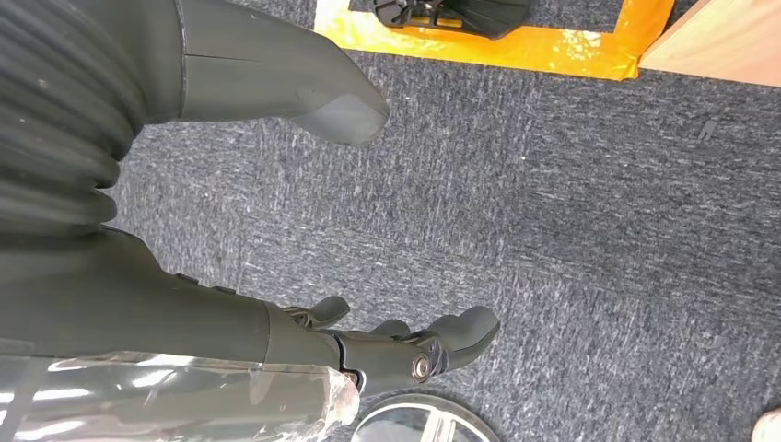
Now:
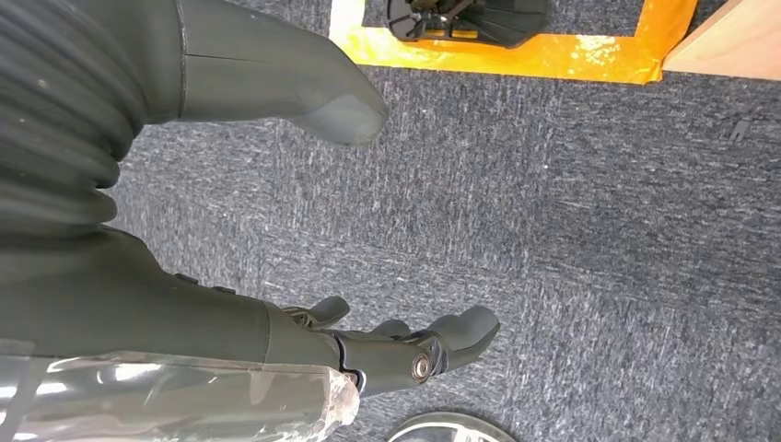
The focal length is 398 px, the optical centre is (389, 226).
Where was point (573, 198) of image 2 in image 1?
[548, 189]
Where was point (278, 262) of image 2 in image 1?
[259, 244]
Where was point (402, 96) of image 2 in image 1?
[385, 82]
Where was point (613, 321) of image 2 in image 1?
[582, 310]
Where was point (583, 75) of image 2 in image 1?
[563, 68]
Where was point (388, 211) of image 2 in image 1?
[368, 196]
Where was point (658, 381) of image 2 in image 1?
[620, 368]
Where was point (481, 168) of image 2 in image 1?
[461, 156]
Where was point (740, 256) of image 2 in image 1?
[702, 251]
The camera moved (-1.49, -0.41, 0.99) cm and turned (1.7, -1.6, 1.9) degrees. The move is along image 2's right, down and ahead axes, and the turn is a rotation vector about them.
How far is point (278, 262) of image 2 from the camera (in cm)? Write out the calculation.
Match in image 1: (259, 244)
Lens distortion: small
Without the rotation = (259, 244) rotated by (-1.7, 1.6, -1.9) degrees = (272, 260)
Shift in x = 272 − 278 = -6 px, too small to triangulate
Estimated depth ≈ 76.9 cm
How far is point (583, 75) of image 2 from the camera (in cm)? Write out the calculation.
Match in image 1: (563, 68)
Lens distortion: small
Without the rotation = (563, 68) rotated by (-1.7, 1.6, -1.9) degrees = (569, 74)
Shift in x = 569 − 583 = -14 px
Pixels from centre = 569 − 389 = 180 px
Depth = (focal length × move right − pixels from centre × move ahead) ÷ shift = (398 × (-1.49) − 180 × 0.99) ÷ (-14) = (-593.02 − 178.2) ÷ (-14) = -771.22 ÷ (-14) = 55.1 cm
